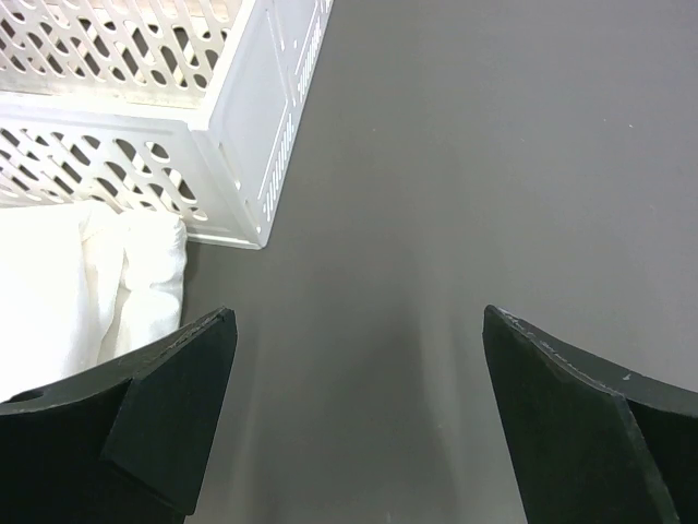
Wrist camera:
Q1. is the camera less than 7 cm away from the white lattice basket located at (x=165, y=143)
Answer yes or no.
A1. no

